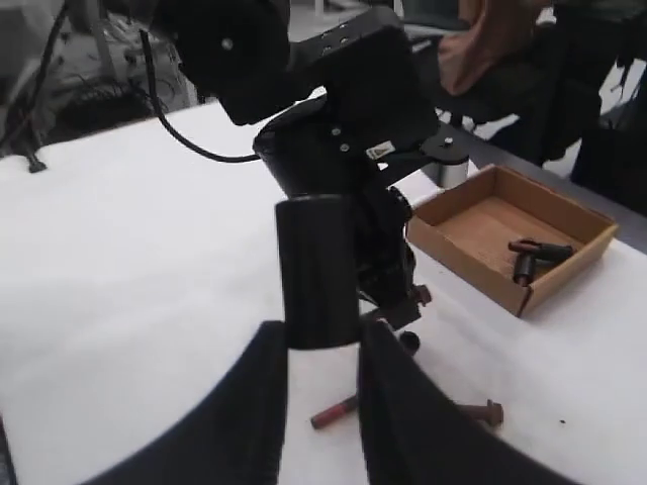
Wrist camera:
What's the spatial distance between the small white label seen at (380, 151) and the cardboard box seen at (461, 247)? 22.2 cm.
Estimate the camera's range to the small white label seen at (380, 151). 31.4 cm.
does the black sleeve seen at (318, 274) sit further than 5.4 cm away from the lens Yes.
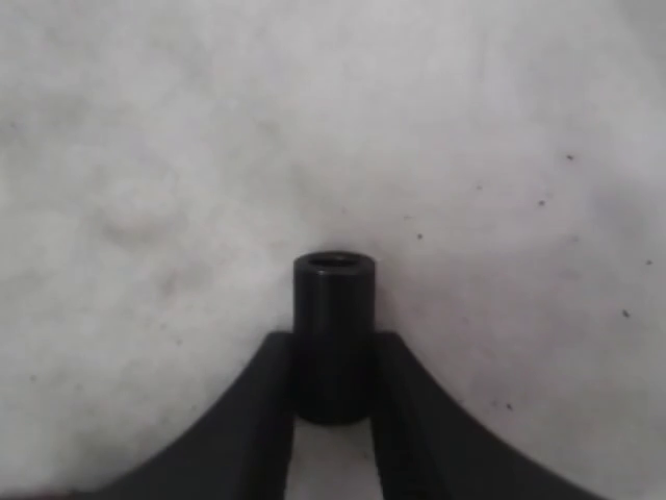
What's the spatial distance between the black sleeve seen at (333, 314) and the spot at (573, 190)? 6.1 cm.
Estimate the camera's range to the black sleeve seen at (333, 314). 10.5 cm.
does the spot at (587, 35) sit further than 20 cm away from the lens No.
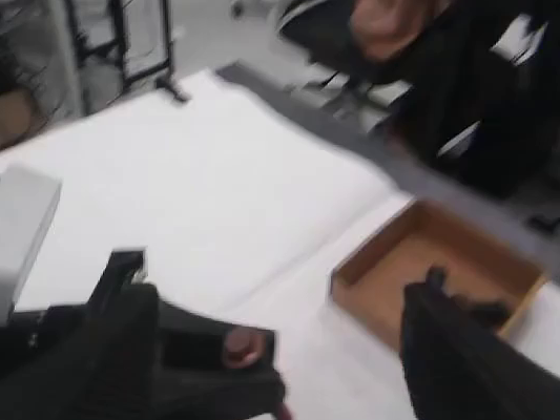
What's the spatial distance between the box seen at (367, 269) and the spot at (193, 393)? 35.3 cm.
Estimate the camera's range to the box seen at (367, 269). 55.0 cm.
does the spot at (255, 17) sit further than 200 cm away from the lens Yes.
